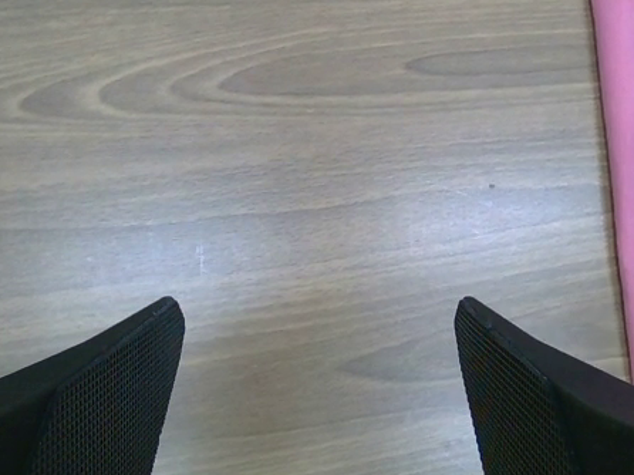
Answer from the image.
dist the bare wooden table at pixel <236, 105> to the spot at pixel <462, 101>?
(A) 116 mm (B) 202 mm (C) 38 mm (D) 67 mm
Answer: (A)
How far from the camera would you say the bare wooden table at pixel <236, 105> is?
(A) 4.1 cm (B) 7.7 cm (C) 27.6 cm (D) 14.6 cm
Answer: (C)
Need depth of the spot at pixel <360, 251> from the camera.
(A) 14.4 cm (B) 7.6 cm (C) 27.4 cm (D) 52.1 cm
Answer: (C)
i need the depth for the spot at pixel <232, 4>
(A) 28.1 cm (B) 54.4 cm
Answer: (A)
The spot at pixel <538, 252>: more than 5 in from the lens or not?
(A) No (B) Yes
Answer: (B)
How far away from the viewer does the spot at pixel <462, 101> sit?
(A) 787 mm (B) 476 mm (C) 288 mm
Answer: (C)
